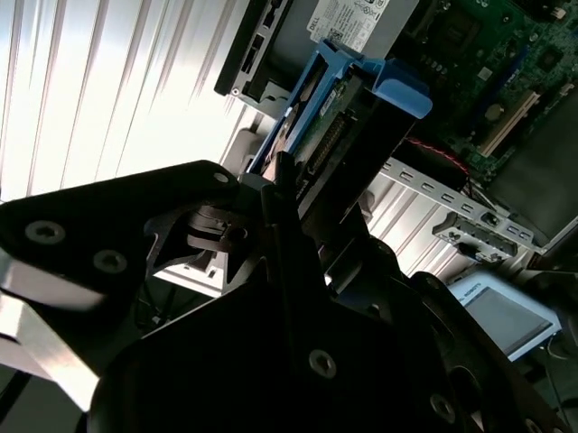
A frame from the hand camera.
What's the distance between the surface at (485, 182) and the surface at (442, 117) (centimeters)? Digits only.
11.4
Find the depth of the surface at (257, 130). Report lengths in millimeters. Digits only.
449
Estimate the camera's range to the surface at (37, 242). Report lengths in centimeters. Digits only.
6.6
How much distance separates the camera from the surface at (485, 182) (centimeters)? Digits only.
46.5
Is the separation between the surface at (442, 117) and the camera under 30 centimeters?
no
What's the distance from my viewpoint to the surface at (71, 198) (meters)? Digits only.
0.078
